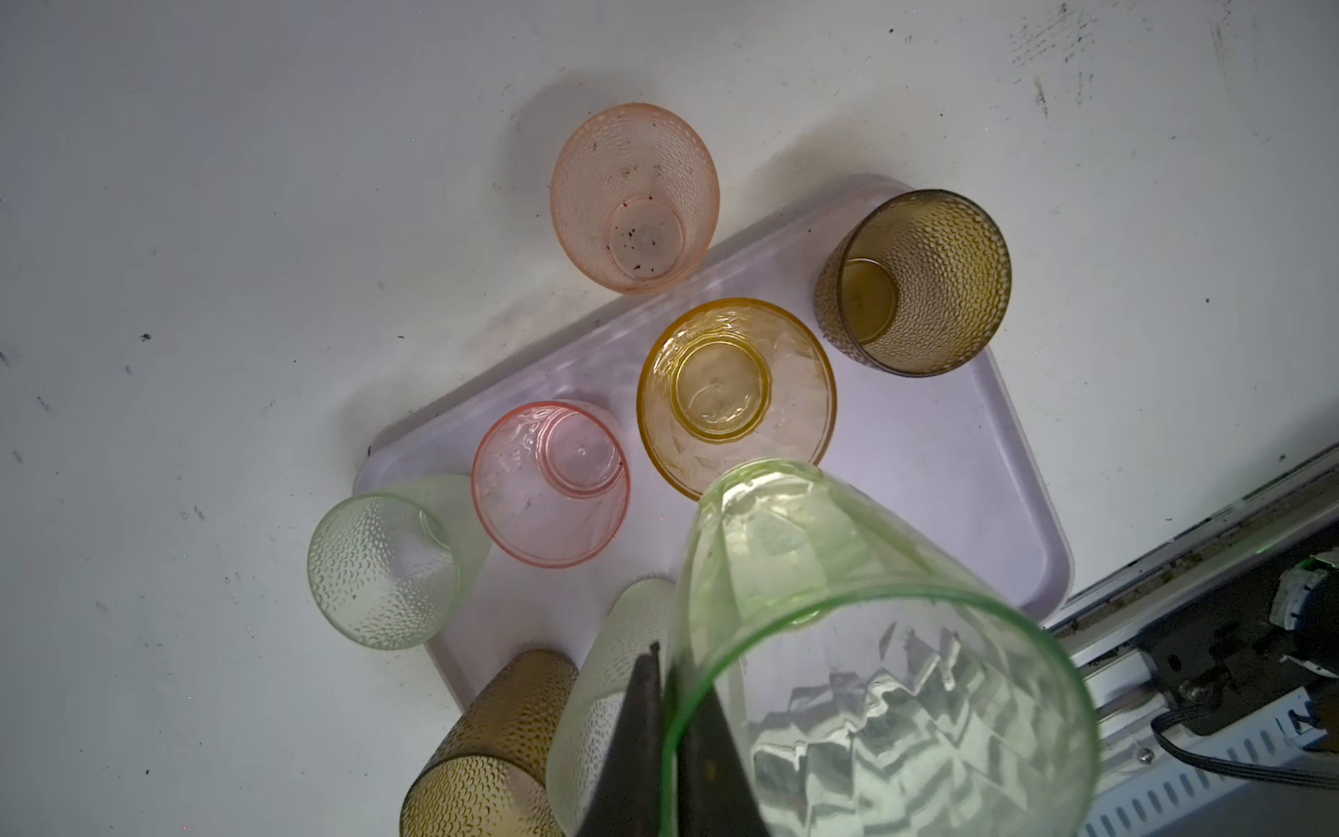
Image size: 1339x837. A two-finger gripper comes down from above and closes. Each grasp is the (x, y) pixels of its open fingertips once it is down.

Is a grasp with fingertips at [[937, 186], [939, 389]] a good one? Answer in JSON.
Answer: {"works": true}

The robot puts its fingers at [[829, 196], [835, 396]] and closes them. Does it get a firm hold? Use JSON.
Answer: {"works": false, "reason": "blocked"}

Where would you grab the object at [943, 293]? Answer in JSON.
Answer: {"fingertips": [[840, 220], [870, 383]]}

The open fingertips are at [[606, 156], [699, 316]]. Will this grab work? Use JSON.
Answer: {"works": false, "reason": "finger_hits_object"}

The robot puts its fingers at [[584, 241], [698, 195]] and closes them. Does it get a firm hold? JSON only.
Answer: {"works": false, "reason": "too_narrow"}

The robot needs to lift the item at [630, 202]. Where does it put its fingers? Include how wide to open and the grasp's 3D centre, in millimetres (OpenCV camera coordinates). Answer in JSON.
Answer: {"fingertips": [[556, 252], [727, 183]], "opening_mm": 90, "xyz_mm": [-13, -87, 233]}

